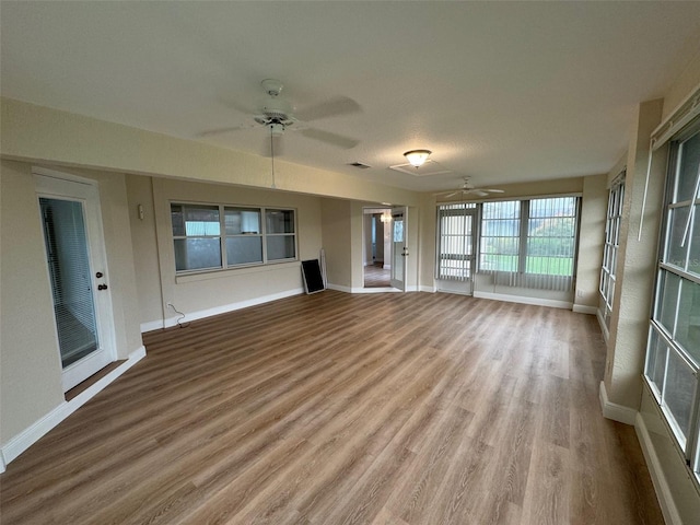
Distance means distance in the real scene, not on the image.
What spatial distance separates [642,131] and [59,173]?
4658mm

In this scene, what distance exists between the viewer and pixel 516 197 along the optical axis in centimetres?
563

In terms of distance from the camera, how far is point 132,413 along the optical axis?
2.46m

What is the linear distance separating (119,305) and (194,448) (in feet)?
6.82

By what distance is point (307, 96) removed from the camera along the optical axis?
6.37 ft

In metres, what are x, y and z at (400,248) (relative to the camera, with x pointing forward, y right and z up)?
(6.94, 1.23, 0.33)

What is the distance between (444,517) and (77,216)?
12.9ft

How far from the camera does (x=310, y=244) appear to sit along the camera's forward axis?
7031 millimetres

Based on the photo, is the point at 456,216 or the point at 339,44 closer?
the point at 339,44

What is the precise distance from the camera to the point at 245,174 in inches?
128

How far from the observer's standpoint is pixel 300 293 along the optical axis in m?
6.89

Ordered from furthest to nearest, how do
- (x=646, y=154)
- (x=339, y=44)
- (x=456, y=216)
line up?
(x=456, y=216)
(x=646, y=154)
(x=339, y=44)

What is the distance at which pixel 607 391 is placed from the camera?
2.43m

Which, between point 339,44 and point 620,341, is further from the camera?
point 620,341

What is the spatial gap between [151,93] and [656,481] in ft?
12.9

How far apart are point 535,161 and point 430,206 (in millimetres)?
3069

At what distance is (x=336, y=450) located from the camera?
2035 mm

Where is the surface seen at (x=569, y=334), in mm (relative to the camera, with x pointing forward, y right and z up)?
(4141, 3160, -1032)

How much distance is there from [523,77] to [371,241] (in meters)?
10.3

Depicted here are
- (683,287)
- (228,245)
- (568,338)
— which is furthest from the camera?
(228,245)

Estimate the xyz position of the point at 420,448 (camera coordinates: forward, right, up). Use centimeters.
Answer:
(204, 50, -132)

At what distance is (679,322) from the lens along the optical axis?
1764 millimetres

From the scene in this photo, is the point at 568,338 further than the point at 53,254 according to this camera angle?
Yes
